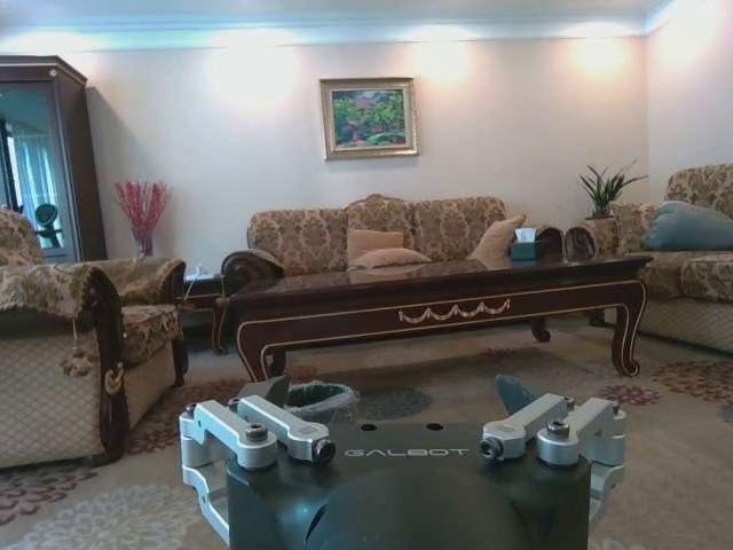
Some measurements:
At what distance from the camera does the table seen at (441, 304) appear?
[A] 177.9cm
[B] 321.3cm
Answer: A
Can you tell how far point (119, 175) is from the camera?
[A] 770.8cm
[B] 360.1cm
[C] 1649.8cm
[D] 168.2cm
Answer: B
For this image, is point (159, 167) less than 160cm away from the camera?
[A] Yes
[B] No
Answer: B
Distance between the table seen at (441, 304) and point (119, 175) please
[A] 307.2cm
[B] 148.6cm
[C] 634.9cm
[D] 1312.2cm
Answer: A
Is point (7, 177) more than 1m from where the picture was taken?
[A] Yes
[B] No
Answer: A
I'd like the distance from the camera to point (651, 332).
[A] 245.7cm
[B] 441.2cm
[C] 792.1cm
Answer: A
